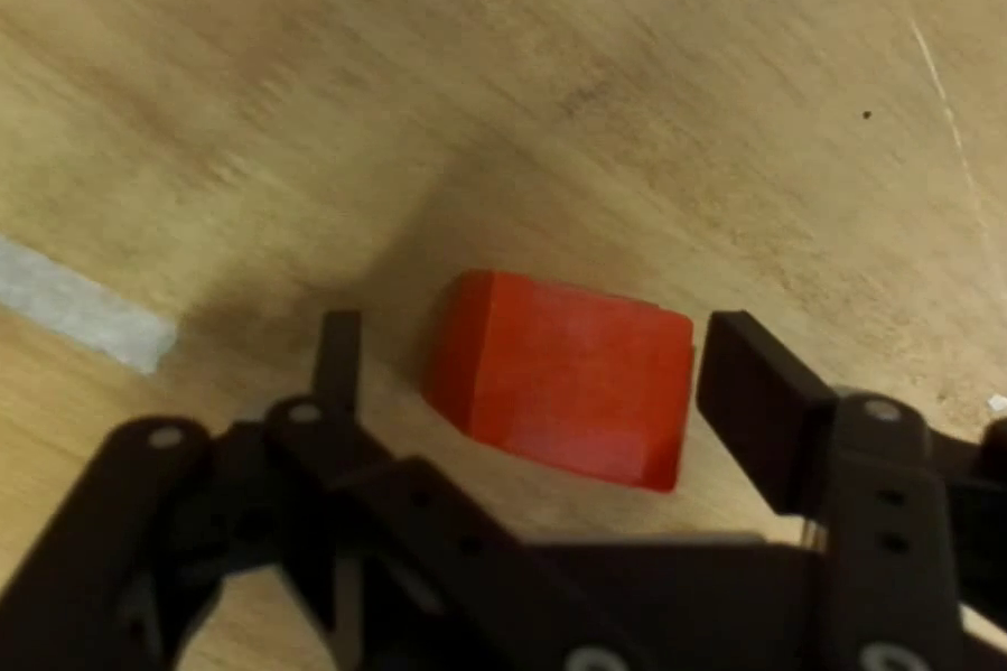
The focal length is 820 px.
How wide does the hand have to open to take the orange-red block? Use m. Number only. -> 0.032
What's the biggest dimension of the orange-red block? Use m. Number only. -> 0.049
